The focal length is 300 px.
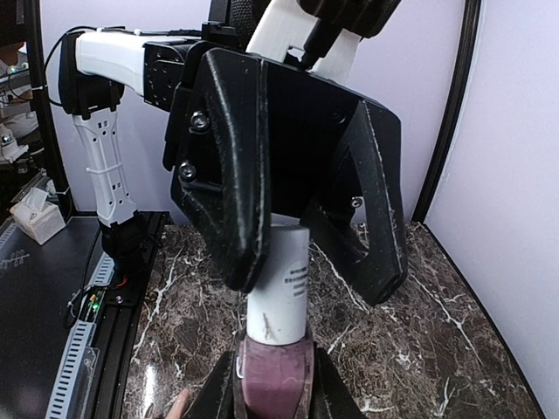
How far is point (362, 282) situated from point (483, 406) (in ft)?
1.731

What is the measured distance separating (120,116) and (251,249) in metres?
0.693

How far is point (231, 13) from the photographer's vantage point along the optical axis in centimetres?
17.1

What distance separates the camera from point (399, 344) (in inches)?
18.46

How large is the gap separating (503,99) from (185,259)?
2.591 ft

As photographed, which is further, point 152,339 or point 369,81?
point 369,81

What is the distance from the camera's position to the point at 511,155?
489mm

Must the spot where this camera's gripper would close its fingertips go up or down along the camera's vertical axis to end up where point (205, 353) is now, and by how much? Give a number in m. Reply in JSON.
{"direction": "down", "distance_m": 0.180}

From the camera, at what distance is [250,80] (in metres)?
0.089

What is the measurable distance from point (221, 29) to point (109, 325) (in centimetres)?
49.9

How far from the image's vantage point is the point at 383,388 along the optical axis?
0.399 meters

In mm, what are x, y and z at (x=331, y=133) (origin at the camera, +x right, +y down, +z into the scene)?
(26, -34, 127)

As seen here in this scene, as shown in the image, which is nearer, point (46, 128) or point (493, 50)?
point (493, 50)

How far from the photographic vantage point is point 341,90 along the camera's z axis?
0.379ft

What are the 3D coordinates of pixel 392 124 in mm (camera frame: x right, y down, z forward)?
(49, -35, 111)

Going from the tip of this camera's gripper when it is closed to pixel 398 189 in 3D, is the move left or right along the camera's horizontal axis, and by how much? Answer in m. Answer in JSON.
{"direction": "right", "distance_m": 0.040}

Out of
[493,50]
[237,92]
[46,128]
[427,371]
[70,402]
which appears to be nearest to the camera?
[237,92]

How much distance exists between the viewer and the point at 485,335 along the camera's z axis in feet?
1.538

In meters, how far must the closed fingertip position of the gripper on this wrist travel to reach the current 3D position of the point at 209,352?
0.405

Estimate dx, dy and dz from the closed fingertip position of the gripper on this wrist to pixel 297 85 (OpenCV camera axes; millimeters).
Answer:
(10, -102, 18)

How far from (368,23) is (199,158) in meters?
0.082

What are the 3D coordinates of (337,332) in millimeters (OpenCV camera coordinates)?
(118, 216, 494)

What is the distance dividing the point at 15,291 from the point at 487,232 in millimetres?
1063

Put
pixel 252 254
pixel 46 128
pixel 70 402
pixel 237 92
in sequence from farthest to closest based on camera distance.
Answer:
pixel 46 128 → pixel 70 402 → pixel 237 92 → pixel 252 254

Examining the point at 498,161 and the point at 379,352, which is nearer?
the point at 379,352

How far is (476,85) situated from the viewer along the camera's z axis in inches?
22.56

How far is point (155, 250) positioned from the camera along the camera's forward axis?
0.631 meters
